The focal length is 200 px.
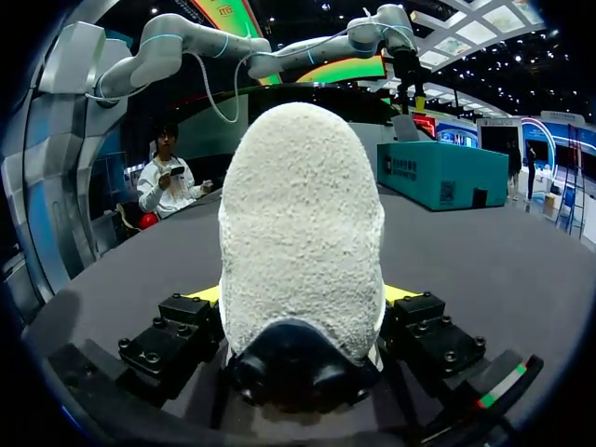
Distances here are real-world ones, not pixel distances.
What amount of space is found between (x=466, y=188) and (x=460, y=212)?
57 millimetres

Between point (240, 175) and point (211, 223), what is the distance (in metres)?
0.323

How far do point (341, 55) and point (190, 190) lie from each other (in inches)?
53.34

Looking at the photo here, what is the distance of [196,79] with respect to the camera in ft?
8.660

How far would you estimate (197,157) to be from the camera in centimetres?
245.8

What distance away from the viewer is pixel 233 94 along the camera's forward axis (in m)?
2.256

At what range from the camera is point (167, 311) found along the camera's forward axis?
0.062 meters

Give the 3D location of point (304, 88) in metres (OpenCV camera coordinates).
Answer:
(0.025, -1.650, 2.200)

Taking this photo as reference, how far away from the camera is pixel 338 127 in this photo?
0.218 feet

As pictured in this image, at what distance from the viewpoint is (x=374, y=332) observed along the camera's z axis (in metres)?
0.061

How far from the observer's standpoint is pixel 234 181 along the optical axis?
0.219 feet

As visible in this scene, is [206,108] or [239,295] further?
[206,108]

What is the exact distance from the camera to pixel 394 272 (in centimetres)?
17.7

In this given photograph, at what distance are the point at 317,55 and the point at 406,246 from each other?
0.637 metres

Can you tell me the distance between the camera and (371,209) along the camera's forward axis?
66 mm

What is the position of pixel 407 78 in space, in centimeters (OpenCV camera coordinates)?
(28.7, -37.1, 38.7)

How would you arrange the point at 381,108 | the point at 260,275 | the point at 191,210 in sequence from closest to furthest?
the point at 260,275 < the point at 191,210 < the point at 381,108

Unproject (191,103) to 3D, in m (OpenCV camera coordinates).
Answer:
(-1.689, -1.689, 2.319)

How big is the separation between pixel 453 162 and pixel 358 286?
1.293ft

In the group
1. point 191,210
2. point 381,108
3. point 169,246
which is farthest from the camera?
point 381,108

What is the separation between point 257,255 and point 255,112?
2692 mm

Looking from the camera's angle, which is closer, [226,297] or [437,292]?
[226,297]

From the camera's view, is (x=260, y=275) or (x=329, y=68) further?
(x=329, y=68)
